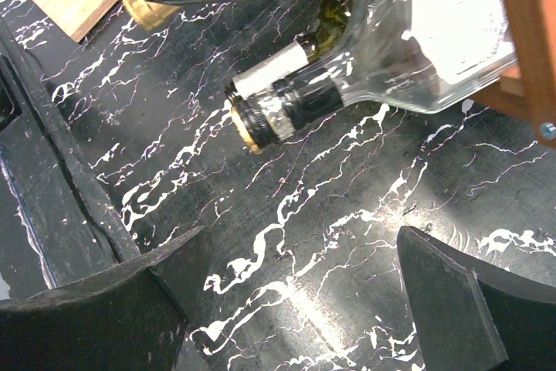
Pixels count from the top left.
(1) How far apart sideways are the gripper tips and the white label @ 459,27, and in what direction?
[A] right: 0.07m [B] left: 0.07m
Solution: A
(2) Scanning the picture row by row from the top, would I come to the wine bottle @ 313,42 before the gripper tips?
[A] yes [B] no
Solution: A
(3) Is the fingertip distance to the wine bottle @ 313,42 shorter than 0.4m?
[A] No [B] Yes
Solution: B
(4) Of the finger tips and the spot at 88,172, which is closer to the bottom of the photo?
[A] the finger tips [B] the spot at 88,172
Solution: A
